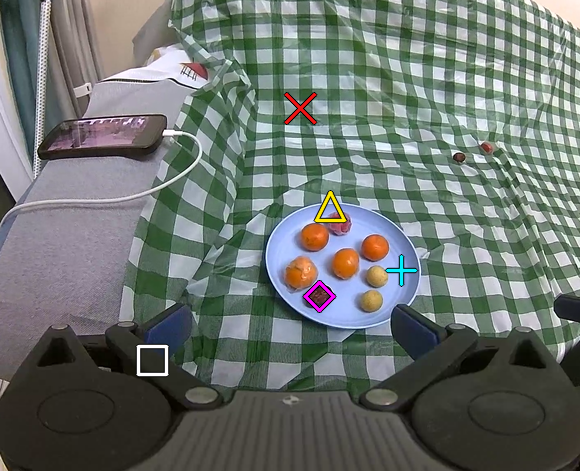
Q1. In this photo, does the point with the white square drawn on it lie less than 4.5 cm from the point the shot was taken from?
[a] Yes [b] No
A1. b

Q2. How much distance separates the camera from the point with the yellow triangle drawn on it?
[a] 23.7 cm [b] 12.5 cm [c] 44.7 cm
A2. c

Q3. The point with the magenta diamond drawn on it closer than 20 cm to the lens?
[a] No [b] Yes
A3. a

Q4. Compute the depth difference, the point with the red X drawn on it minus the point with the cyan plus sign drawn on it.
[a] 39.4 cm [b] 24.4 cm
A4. b

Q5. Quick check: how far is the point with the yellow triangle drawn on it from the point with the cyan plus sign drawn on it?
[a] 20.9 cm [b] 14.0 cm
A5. b

